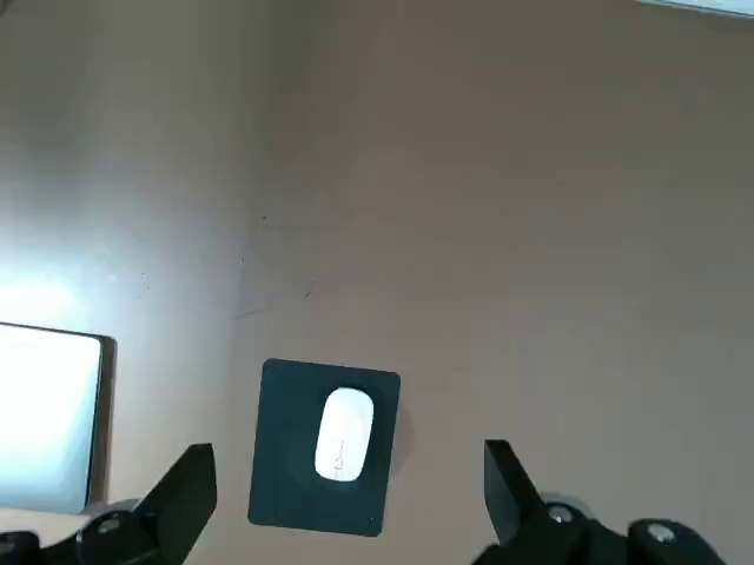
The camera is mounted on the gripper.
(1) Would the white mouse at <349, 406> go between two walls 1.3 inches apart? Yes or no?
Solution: no
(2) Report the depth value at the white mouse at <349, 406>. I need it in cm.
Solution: 51.7 centimetres
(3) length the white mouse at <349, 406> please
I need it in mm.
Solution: 108 millimetres
